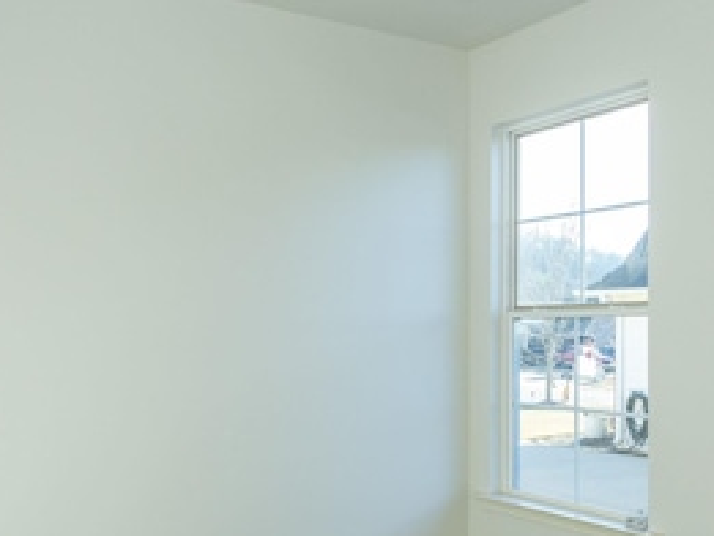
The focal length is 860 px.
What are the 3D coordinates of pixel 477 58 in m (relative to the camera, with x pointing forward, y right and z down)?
(4.14, 0.55, -0.95)

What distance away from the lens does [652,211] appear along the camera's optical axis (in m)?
3.28

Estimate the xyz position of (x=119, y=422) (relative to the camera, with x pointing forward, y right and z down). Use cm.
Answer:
(311, -89, 58)

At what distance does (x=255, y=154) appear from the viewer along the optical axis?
11.5 ft

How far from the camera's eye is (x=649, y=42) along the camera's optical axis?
333cm

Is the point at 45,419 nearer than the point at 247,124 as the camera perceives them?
Yes

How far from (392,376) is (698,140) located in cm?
154

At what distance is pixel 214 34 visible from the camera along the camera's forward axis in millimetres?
3462

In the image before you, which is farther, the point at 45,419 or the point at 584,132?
the point at 584,132

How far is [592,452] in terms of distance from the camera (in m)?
3.52

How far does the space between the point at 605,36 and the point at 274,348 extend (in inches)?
70.2

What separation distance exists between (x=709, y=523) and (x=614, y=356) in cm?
75

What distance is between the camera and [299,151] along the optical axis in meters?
3.64

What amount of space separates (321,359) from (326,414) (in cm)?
23

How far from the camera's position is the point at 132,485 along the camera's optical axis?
3118mm

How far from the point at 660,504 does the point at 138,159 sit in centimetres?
233

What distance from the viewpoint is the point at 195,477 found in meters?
3.26

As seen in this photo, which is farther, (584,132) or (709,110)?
(584,132)

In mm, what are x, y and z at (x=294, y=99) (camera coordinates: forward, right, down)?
(3644, -270, -682)

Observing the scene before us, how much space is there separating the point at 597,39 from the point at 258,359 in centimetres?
184

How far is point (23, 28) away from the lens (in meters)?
3.04
